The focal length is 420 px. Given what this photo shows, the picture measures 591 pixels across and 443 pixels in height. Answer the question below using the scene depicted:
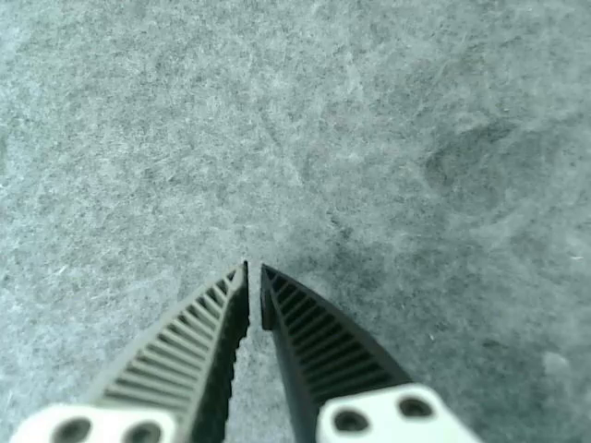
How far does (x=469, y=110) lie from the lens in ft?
0.49

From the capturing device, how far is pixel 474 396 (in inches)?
5.13

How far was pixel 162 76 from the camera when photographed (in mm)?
163

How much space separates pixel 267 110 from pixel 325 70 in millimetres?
27

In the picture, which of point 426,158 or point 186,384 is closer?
point 186,384

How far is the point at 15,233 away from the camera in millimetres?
156

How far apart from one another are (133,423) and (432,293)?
0.325 ft

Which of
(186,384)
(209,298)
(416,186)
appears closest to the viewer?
(186,384)

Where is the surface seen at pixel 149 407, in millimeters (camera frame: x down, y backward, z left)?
(35, -81, 28)

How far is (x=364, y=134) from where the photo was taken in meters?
0.15

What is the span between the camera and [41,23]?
0.569 feet

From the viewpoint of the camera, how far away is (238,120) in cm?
15.6

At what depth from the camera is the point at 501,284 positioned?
0.446ft

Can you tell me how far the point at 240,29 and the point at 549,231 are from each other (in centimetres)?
13.4

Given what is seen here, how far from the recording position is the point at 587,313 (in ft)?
0.43

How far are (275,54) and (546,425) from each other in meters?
0.15

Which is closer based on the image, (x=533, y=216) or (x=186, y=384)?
(x=186, y=384)

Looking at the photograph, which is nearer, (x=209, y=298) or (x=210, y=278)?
(x=209, y=298)

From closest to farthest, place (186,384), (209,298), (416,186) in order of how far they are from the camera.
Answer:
(186,384) < (209,298) < (416,186)

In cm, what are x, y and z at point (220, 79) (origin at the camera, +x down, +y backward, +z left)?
(-5.6, -16.0, 2.8)

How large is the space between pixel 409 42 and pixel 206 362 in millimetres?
133

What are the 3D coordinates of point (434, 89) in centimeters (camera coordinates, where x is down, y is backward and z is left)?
(-5.0, -15.1, -5.1)

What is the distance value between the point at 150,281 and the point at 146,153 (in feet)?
0.16
